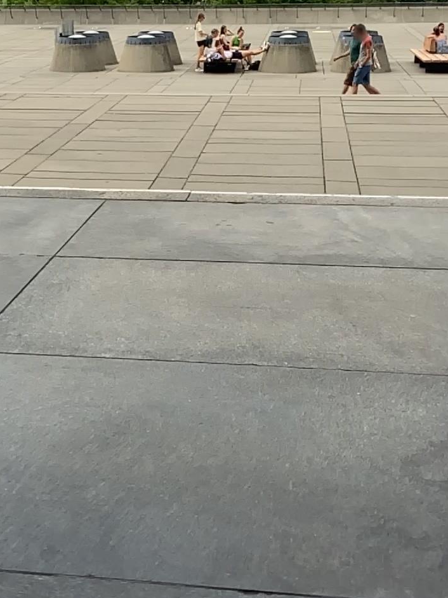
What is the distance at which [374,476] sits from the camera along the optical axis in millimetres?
2940

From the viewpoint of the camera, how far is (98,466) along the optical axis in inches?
117

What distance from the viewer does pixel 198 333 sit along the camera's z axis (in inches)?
160

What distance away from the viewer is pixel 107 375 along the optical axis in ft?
11.9

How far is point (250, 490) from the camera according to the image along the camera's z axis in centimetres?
285

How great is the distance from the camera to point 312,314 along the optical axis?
428 cm
